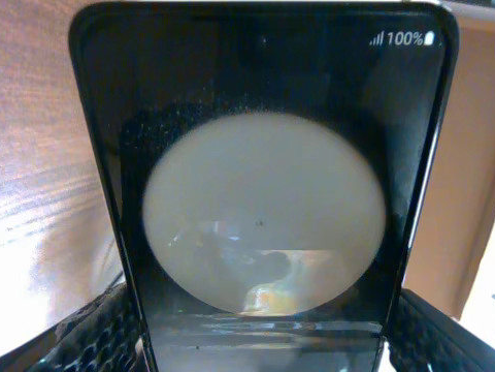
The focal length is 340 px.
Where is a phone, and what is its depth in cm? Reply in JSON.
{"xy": [263, 103], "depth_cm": 6.8}
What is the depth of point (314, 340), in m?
0.095
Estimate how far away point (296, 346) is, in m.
0.097
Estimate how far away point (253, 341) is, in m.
0.096
